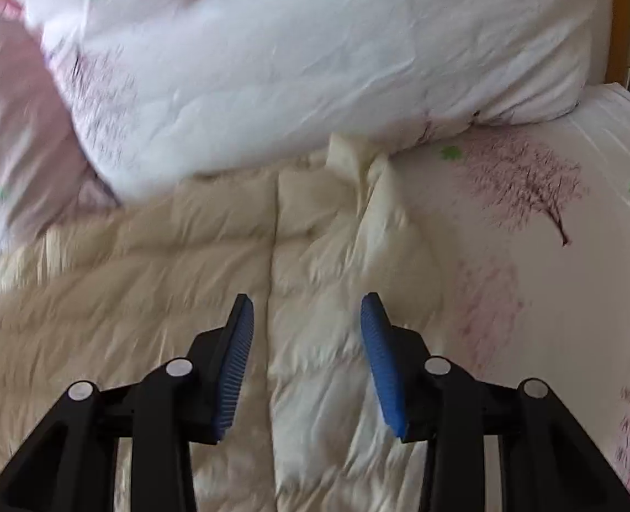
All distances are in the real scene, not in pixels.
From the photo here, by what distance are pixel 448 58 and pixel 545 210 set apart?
142mm

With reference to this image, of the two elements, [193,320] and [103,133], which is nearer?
[193,320]

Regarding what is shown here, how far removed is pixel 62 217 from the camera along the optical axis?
1.022 ft

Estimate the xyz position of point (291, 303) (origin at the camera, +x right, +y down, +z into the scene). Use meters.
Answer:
(-0.014, 0.028, 0.200)

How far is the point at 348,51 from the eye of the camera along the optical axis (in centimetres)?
18.9

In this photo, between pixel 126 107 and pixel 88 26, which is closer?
pixel 88 26

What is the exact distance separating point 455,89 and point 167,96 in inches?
8.74

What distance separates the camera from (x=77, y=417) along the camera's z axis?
2.25 inches

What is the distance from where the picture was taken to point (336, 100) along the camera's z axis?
0.221 meters

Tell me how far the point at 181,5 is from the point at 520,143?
31.5 centimetres

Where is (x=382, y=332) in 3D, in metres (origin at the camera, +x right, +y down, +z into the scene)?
(0.020, 0.023, 0.100)

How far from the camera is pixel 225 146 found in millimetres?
255

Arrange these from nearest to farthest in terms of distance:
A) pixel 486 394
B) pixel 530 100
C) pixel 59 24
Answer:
pixel 486 394 → pixel 59 24 → pixel 530 100

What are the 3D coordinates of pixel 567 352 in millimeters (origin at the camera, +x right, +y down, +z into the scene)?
(156, 64, 161)

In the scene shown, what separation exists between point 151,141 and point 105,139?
6.1 centimetres

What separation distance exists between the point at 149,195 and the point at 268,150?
139 mm

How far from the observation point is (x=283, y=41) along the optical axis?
18.5 centimetres

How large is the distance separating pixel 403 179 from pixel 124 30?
0.254 meters

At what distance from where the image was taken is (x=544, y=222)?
8.65 inches

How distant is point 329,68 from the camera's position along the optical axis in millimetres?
200

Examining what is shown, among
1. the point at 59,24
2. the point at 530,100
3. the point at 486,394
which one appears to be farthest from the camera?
the point at 530,100

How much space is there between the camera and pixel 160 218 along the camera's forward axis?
227 millimetres

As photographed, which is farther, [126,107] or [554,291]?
[126,107]
